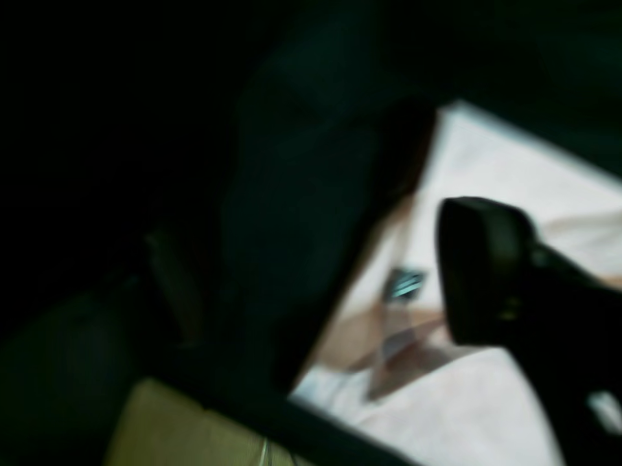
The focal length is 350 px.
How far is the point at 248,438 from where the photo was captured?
0.602 feet

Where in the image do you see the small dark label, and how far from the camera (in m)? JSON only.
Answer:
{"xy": [407, 283], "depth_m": 0.187}

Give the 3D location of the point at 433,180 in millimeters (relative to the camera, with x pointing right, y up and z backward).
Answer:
(68, 29, -189)

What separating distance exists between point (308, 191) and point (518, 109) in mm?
129

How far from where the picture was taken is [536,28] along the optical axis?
7.74 inches

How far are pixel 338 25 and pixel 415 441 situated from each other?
0.23 metres

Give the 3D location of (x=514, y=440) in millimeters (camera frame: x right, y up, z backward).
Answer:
(109, -111, -179)

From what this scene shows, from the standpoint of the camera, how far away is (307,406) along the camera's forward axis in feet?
0.60

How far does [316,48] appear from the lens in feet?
0.63

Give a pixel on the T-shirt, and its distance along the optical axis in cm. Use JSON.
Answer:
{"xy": [496, 388], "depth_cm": 18.2}

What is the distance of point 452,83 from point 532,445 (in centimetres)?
20.3

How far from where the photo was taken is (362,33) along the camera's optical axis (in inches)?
7.63

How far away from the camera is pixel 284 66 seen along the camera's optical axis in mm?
193

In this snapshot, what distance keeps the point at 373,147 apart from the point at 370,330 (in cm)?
10.1

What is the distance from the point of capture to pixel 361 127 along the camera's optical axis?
196 mm

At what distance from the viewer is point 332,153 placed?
195 mm
